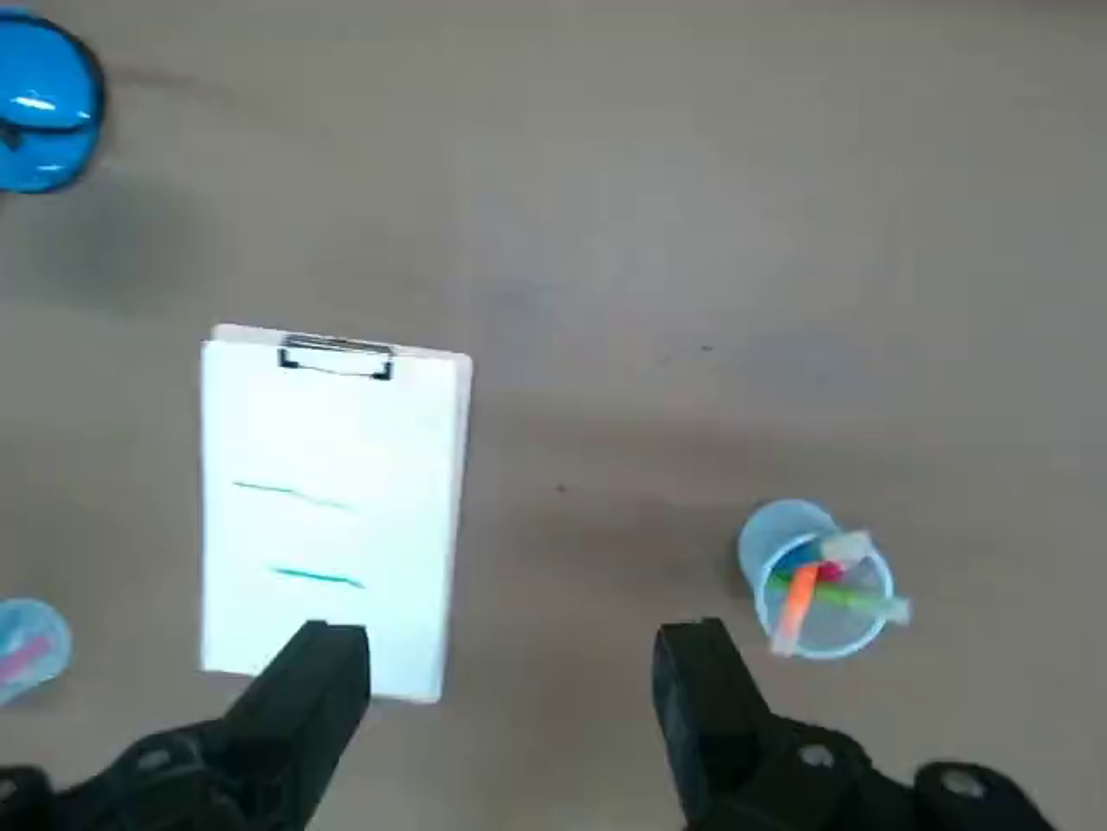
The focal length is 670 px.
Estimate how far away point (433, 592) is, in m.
0.57
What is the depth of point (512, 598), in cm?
56.7
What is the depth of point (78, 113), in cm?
52.7
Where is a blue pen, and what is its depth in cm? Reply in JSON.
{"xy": [798, 558], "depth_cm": 47.6}
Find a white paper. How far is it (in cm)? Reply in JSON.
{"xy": [329, 425], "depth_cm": 55.5}
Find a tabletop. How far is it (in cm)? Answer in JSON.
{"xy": [554, 397], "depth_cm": 53.8}
